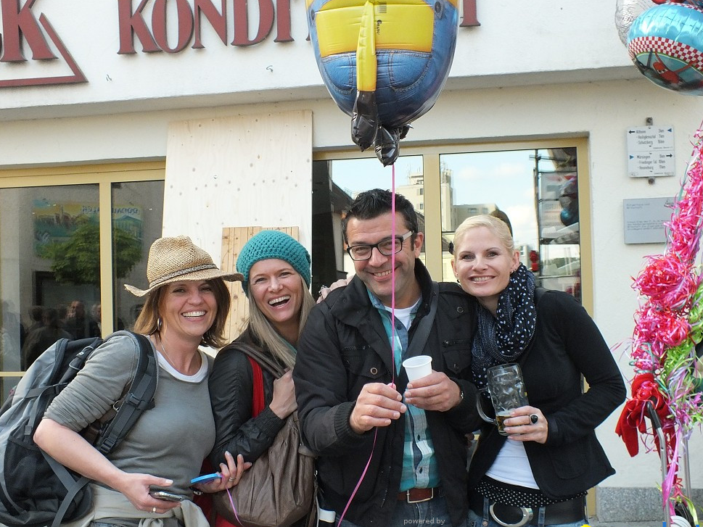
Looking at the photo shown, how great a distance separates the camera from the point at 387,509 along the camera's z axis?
212 cm

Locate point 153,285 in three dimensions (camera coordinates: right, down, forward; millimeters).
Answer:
(-730, 83, 2456)

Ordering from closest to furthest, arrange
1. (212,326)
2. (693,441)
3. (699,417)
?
1. (699,417)
2. (212,326)
3. (693,441)

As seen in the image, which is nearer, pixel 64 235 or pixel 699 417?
pixel 699 417

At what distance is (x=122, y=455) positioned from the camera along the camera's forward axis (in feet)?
7.24

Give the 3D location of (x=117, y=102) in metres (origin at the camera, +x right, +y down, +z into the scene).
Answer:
(-1.72, -1.18, 4.88)

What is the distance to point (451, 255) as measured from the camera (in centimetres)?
504

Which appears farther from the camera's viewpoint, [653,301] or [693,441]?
[693,441]

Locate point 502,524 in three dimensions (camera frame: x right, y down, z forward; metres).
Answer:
(0.49, 0.85, 2.17)

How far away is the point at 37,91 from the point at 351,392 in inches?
157

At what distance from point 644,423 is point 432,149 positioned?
310 centimetres

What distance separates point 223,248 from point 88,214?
1.37 meters

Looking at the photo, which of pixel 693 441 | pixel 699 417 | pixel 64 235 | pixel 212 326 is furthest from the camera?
pixel 64 235

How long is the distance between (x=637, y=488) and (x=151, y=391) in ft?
11.8

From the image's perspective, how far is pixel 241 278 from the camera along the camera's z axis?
8.50 feet

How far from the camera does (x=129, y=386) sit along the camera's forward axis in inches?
88.2

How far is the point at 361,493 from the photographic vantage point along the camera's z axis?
214cm

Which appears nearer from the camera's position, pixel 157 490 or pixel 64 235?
pixel 157 490

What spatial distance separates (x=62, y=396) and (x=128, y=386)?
204 mm

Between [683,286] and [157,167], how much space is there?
4193mm

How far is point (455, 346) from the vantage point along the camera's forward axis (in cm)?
222

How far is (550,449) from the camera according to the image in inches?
84.0

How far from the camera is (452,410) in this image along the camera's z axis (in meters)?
2.09
